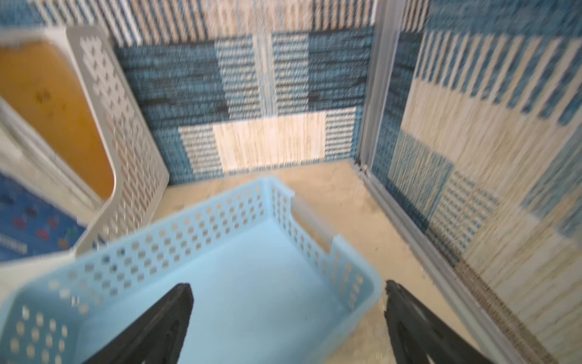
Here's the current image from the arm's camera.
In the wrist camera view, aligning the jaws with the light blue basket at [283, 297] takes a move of 0 inches left and 6 inches down.
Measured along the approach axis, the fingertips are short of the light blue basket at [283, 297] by 4 inches.
